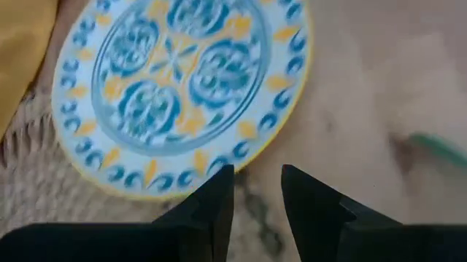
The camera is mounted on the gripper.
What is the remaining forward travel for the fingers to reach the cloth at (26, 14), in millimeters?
Around 175 mm forward.

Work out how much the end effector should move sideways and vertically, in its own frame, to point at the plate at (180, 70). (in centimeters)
The gripper should go 5.2 cm to the left and 3.7 cm up.

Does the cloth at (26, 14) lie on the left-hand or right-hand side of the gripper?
Should be left.

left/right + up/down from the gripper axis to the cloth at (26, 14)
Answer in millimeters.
In the gripper's frame, pointing the fingers straight at the cloth at (26, 14) calls for a shift of 226 mm to the left and 84 mm up.

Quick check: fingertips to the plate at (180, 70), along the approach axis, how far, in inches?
3.6 in more.

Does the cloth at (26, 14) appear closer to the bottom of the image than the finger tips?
No.

